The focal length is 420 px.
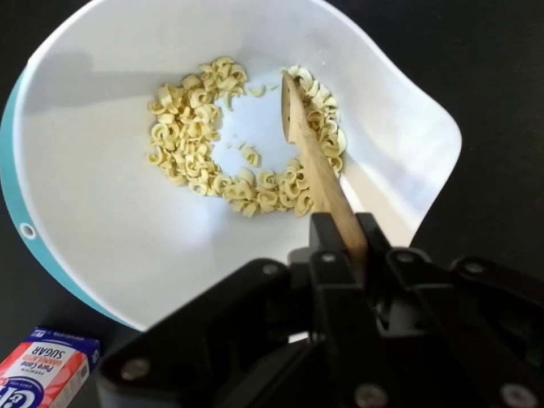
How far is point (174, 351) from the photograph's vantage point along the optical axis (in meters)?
0.089

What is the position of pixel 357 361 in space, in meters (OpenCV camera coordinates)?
(0.016, 0.030, 0.078)

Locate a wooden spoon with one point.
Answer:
(322, 175)

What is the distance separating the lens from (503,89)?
382 mm

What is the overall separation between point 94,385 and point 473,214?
0.432 meters

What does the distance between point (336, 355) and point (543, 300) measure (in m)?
0.062

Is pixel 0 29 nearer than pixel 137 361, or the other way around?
pixel 137 361

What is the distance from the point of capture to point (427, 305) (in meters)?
0.098

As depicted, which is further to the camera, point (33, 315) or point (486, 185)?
point (33, 315)

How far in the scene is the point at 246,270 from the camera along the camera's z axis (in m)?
0.121

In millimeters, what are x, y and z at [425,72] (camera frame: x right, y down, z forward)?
(142, -122, 386)

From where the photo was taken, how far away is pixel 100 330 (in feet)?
1.939

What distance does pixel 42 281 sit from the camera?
1.872 feet

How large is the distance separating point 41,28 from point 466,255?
20.09 inches

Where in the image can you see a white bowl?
(81,130)

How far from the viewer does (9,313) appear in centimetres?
60.6

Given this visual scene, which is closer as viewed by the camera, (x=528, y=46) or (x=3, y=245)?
(x=528, y=46)

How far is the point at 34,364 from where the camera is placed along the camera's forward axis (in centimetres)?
53.6

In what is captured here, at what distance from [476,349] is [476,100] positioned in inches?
14.35
